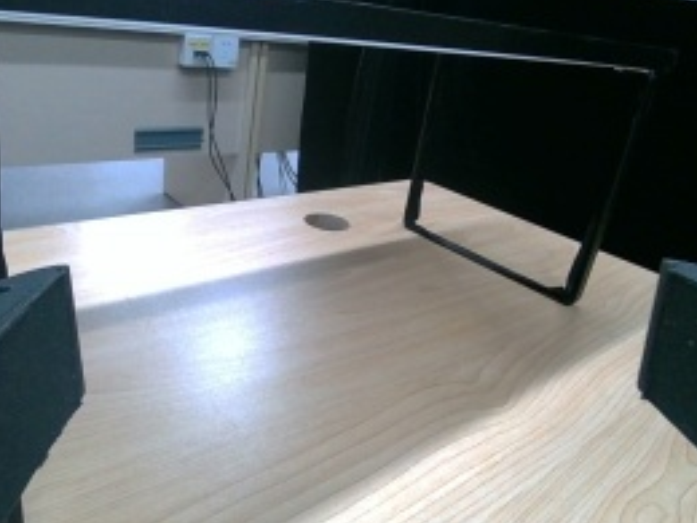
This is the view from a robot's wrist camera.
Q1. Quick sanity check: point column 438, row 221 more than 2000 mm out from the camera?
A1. No.

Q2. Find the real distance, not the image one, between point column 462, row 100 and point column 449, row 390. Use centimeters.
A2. 137.7 cm.

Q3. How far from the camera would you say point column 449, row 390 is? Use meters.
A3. 0.466 m.

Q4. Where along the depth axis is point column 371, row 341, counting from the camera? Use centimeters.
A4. 51.5 cm.

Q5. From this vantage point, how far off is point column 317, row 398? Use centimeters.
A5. 42.6 cm.

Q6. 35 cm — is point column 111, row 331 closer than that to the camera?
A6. No.

